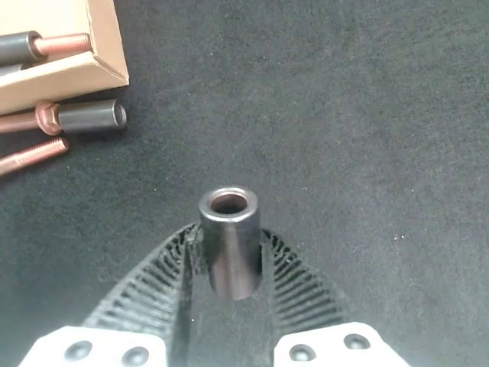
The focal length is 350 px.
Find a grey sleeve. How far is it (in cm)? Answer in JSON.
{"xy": [230, 238], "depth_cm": 10.9}
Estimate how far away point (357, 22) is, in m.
0.207
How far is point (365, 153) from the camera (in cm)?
20.5
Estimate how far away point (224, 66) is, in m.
0.214
